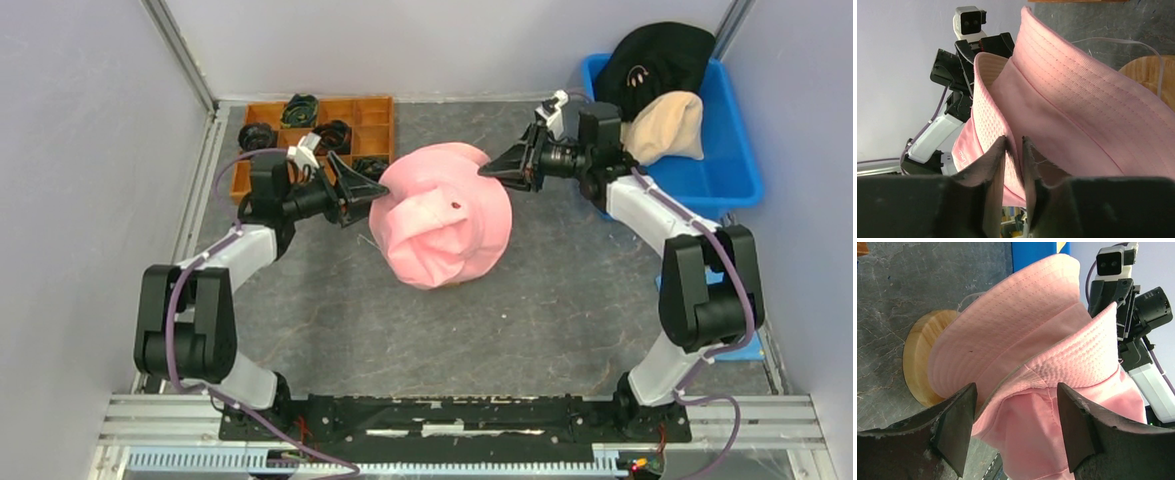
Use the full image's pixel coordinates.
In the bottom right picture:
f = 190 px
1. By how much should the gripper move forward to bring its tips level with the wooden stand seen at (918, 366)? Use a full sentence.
The forward distance from the fingertips along the gripper's pointing direction to the wooden stand seen at (918, 366) is 7 centimetres.
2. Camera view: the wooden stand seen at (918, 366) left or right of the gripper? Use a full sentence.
To line up with the wooden stand seen at (918, 366), the gripper must shift left.
